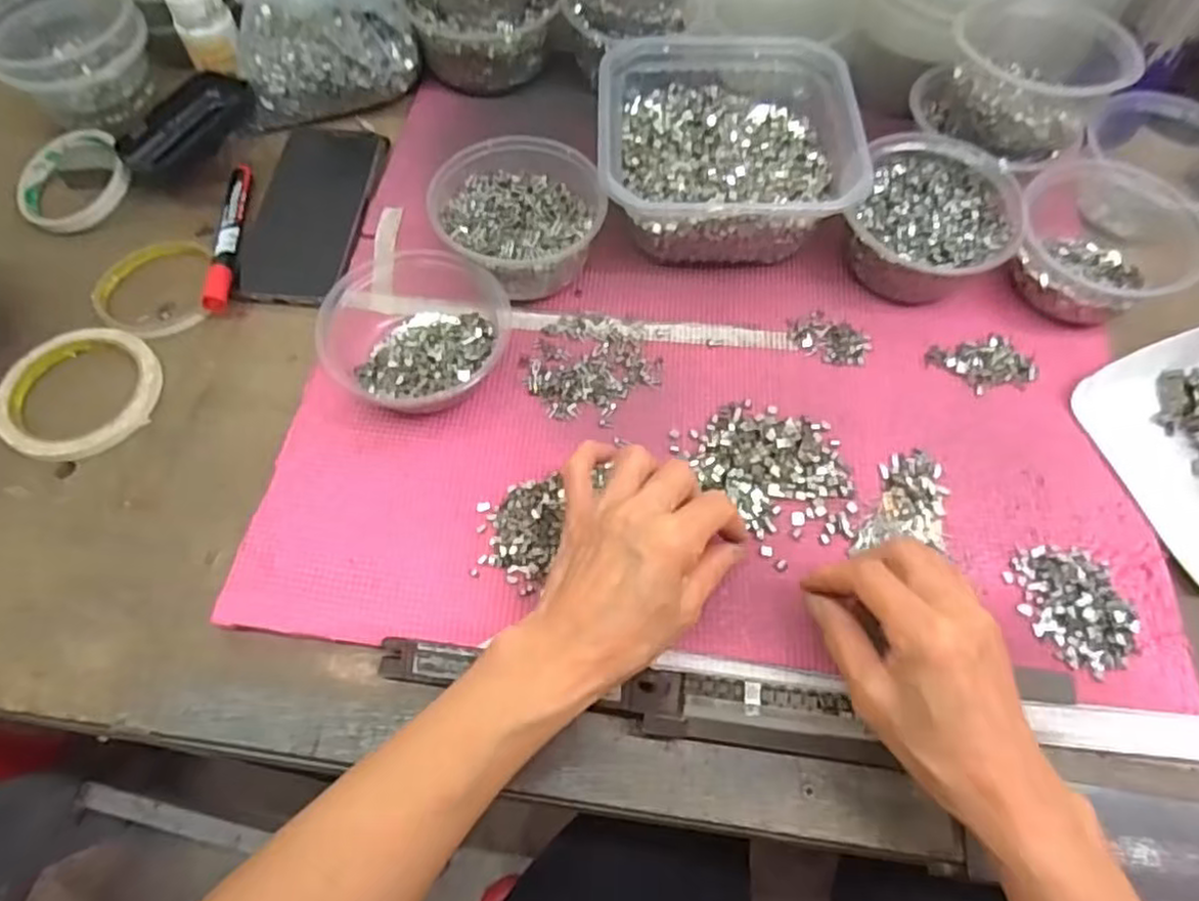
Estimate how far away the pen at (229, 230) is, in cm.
52.8
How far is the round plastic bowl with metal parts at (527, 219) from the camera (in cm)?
49.5
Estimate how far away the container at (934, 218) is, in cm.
49.8
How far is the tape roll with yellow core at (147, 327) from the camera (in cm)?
51.9
